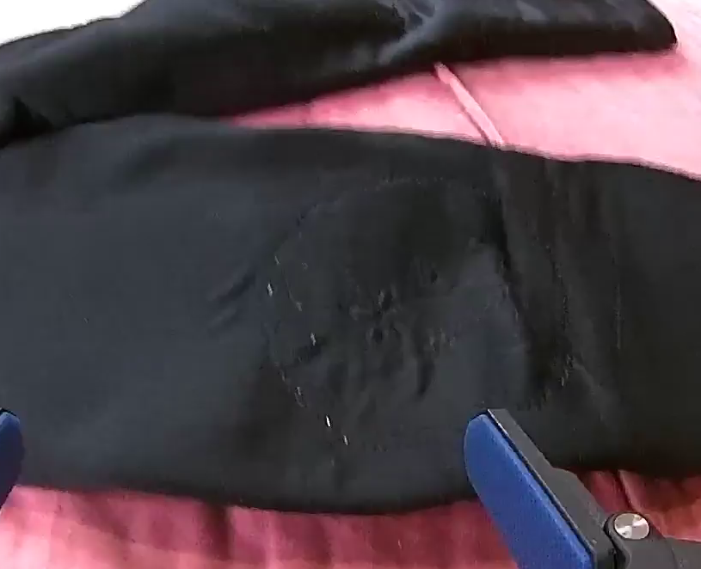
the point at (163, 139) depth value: 12 in
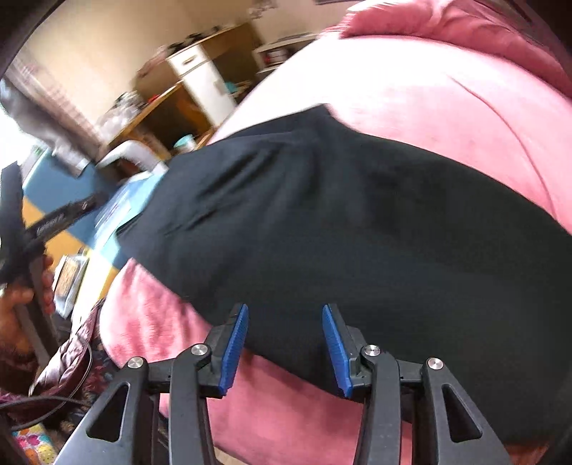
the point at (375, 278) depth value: 6 in
